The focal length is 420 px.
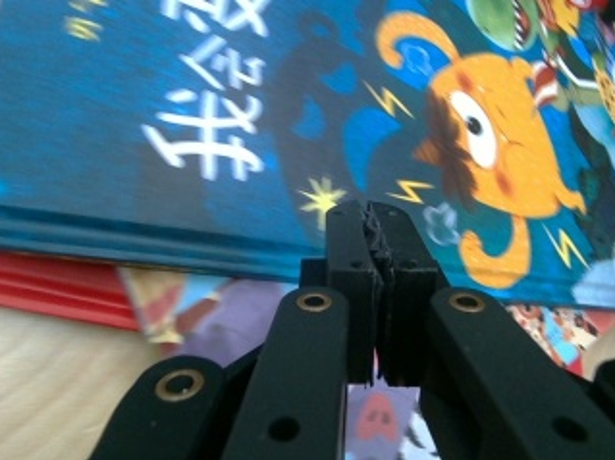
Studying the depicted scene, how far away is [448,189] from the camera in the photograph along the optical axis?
160 mm

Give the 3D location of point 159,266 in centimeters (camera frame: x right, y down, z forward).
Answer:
(-4.2, 1.0, 11.9)

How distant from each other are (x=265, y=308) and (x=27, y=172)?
7.4 centimetres

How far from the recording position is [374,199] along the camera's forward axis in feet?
0.48

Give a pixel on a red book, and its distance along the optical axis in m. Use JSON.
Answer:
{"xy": [18, 280], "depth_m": 0.117}

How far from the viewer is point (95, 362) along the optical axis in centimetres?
12.8

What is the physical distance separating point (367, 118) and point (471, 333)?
0.11 metres

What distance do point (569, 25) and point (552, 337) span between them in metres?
0.18

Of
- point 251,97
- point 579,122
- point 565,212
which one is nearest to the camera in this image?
point 251,97

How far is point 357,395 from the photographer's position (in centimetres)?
13.3

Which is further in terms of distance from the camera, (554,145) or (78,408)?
(554,145)

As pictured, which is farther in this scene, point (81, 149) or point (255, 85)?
point (255, 85)

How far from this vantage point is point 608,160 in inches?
8.11

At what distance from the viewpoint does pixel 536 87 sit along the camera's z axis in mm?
200

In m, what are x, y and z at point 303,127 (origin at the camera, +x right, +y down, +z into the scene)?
(-0.001, -0.035, 0.143)

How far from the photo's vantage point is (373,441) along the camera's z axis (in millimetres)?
130

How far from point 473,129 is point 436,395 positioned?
13.3 cm

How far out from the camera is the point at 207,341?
12.1 centimetres
